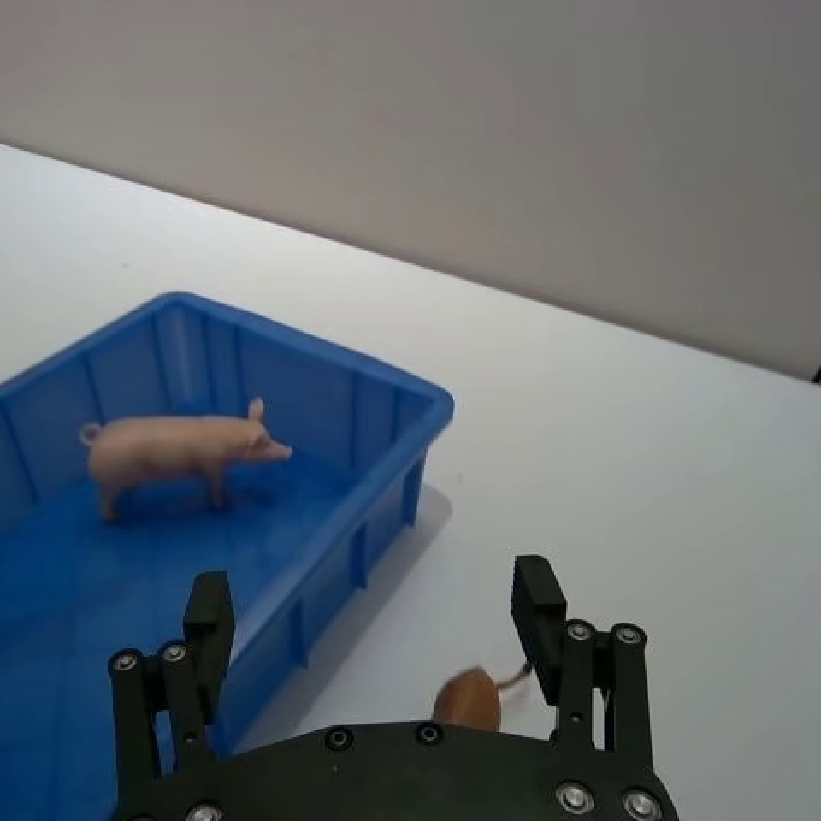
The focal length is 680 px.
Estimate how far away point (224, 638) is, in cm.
16.2
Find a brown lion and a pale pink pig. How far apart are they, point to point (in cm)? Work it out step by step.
Brown lion: at (466, 698), depth: about 21.8 cm
Pale pink pig: at (177, 460), depth: about 31.7 cm
Gap across the image: about 13.9 cm
Depth gap = 31.7 - 21.8 = 9.9 cm
Straight-line distance = sqrt(gap across the image^2 + depth gap^2) = sqrt(13.9^2 + 9.9^2) = 17.1 cm
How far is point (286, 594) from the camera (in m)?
0.222
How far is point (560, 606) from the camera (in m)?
0.159
